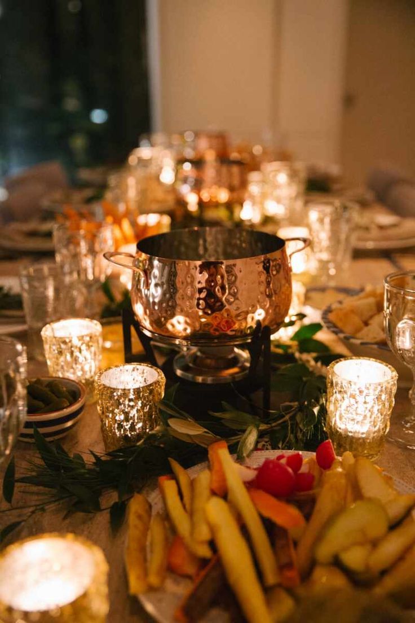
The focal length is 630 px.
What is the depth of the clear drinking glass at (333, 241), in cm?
167.2
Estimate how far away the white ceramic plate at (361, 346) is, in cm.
102.8
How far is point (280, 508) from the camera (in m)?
0.62
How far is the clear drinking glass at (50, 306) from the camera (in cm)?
124.3
